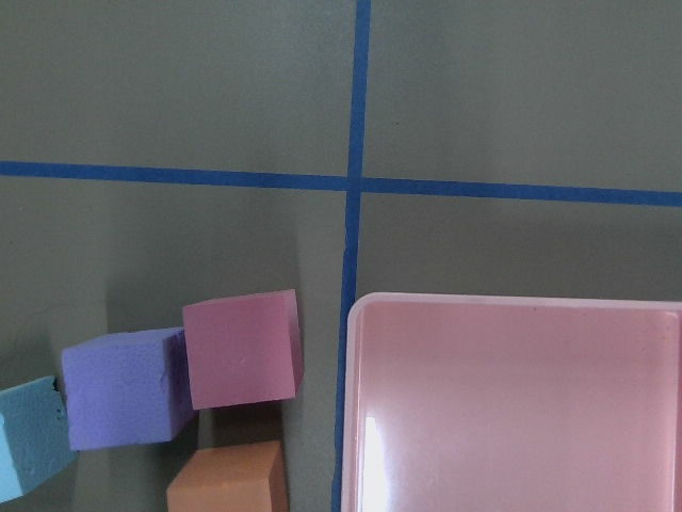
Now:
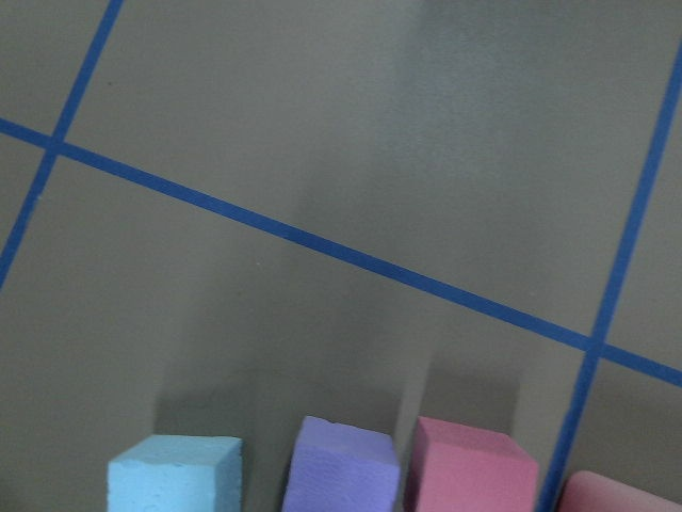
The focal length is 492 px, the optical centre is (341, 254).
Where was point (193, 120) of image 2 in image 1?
out of view
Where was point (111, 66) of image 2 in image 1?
out of view
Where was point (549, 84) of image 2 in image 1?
out of view
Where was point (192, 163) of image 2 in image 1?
out of view
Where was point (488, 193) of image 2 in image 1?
[143, 76]
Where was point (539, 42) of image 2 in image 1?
out of view
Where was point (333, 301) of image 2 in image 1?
[38, 218]
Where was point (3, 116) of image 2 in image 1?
out of view
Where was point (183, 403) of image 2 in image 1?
out of view
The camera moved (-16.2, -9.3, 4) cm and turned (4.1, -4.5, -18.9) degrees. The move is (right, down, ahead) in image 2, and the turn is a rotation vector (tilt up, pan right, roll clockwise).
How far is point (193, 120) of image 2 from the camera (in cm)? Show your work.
Same point in image 1: out of view, so can't triangulate
Depth: about 33.2 cm
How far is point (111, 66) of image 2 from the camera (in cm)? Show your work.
Same point in image 1: out of view, so can't triangulate
Depth: about 33.8 cm
